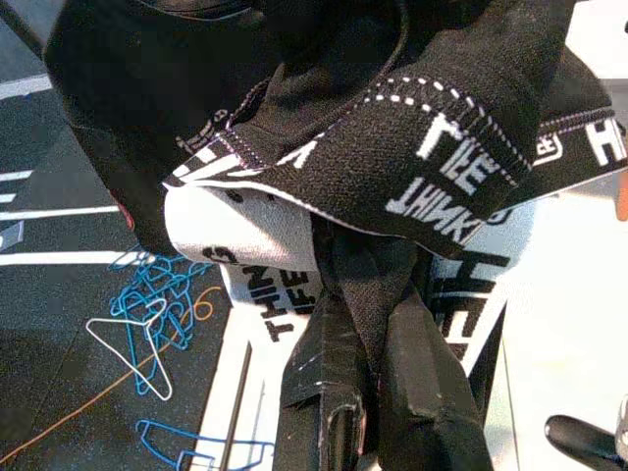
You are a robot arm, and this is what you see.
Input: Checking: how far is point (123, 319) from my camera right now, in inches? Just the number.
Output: 41.3
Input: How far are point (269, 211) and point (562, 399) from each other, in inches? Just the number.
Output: 32.5
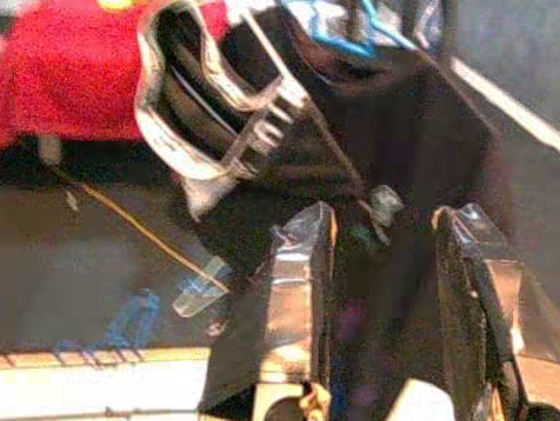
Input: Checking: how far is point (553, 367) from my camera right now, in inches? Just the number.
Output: 2.6
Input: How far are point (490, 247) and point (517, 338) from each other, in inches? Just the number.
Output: 0.8
